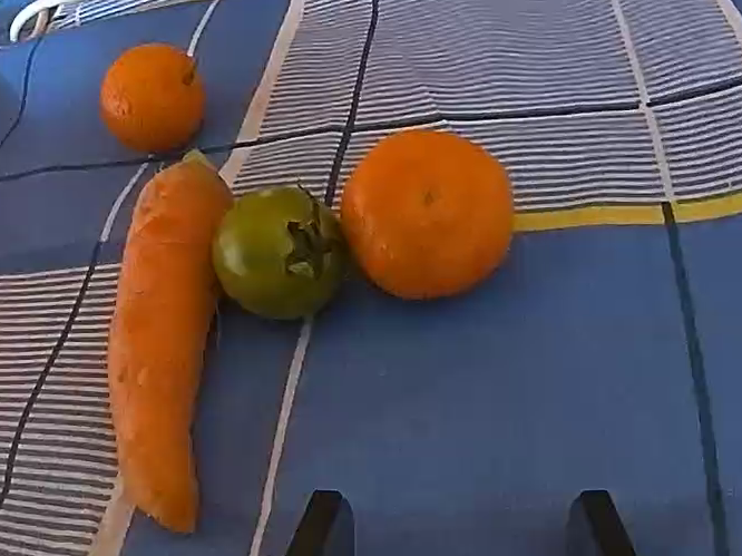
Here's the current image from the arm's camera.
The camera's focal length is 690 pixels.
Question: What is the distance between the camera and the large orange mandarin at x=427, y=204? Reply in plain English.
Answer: The photo places the large orange mandarin at x=427, y=204 at a depth of 0.147 m.

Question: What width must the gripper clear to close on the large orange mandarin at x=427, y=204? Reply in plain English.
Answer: Measured across, the large orange mandarin at x=427, y=204 comes to 0.038 m.

